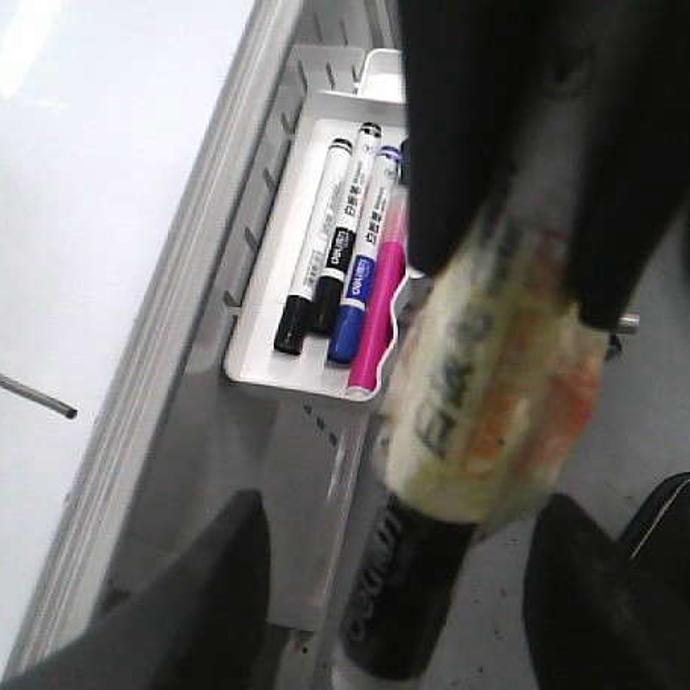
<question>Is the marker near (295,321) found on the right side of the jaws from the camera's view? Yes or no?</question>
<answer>No.</answer>
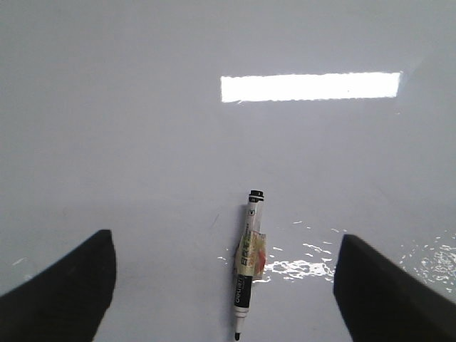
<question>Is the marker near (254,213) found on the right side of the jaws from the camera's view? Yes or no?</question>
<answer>Yes.</answer>
